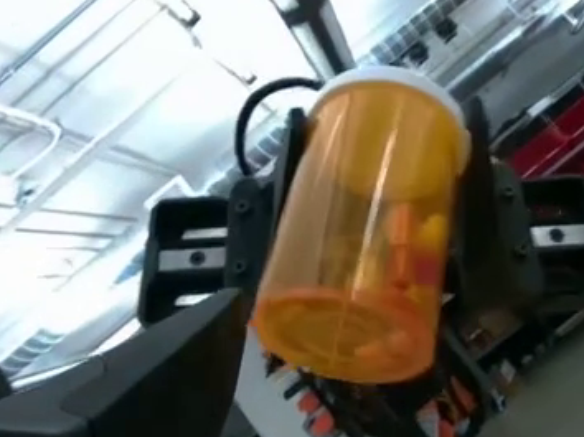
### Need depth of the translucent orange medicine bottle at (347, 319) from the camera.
Approximately 4.3 inches

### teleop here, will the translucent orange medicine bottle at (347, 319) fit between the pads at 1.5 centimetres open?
Nope

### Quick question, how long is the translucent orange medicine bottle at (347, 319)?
Approximately 3.0 inches

